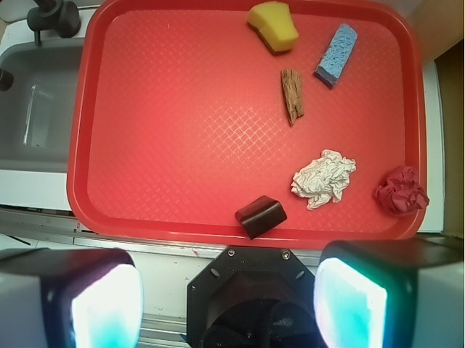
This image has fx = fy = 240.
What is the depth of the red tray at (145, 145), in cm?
28.2
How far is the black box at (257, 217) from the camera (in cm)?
23.5
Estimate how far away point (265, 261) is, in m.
0.262
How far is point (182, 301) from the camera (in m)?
0.287
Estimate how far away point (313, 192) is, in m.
0.247
